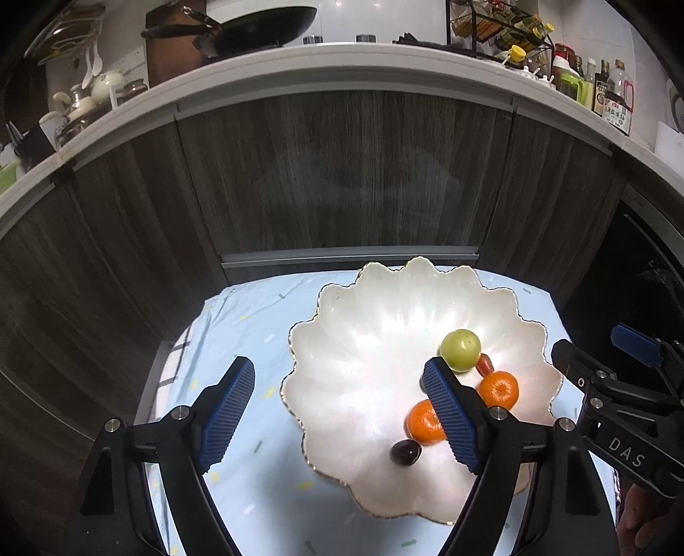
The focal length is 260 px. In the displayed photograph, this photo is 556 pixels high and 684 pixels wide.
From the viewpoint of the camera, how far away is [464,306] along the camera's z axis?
0.993 ft

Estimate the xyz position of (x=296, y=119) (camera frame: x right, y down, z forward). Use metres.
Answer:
(-0.066, -0.269, 0.346)

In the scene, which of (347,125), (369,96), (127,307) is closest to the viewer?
(369,96)

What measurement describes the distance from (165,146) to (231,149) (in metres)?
0.137

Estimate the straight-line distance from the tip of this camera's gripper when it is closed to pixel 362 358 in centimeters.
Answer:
17.0

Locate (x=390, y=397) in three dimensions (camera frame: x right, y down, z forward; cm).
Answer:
(5.5, 11.4, 26.0)

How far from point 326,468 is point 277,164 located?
0.432 m

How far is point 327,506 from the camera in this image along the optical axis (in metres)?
0.184

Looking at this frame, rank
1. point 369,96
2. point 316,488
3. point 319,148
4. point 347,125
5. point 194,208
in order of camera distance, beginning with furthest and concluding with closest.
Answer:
point 194,208 > point 319,148 > point 347,125 > point 369,96 > point 316,488

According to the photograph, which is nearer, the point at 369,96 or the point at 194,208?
the point at 369,96

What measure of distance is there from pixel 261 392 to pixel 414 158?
1.377ft

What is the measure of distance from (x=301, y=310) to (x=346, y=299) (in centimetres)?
8.3

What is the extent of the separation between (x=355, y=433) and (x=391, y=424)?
3.8cm

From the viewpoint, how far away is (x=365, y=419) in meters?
0.244

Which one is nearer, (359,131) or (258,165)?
(359,131)

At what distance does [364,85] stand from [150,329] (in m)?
0.923

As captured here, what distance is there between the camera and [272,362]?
0.977ft

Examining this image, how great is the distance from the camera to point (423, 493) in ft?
0.562

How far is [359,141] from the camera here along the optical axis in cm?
37.6

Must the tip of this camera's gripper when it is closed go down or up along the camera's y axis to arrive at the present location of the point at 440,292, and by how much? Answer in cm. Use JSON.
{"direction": "up", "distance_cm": 3.2}

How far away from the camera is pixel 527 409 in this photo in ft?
0.665

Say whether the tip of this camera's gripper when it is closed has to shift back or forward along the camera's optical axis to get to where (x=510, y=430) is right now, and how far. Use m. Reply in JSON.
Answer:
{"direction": "back", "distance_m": 0.070}

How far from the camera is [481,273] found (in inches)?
15.28

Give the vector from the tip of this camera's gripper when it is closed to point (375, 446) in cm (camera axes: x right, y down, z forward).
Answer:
(3.6, 11.6, 9.0)

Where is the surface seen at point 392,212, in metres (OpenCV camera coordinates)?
(0.102, -0.147, 0.475)

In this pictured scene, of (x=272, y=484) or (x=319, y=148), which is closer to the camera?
(x=272, y=484)

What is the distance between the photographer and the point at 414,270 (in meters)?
0.313
